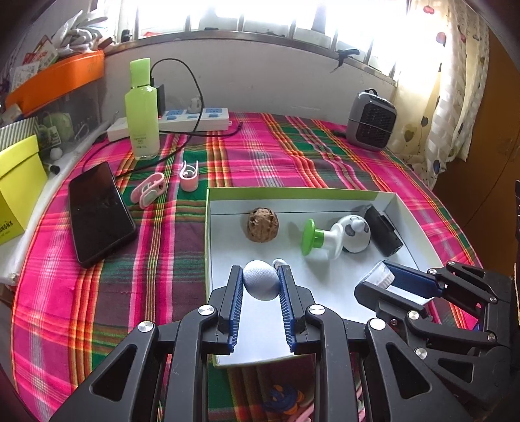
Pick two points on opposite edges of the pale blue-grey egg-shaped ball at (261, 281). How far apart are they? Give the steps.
True span ≈ 2.4 cm
Edges: (259, 260), (263, 301)
Span in the image = sqrt((263 - 259)^2 + (301 - 260)^2) = 41 px
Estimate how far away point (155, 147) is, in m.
0.258
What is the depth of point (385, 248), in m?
0.189
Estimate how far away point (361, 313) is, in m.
0.146
